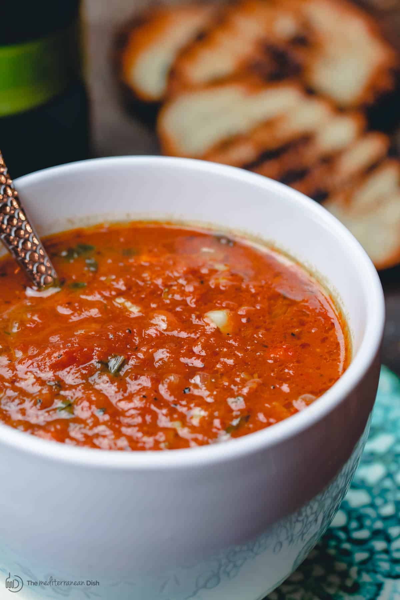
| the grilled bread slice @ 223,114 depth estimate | 21.8 inches |
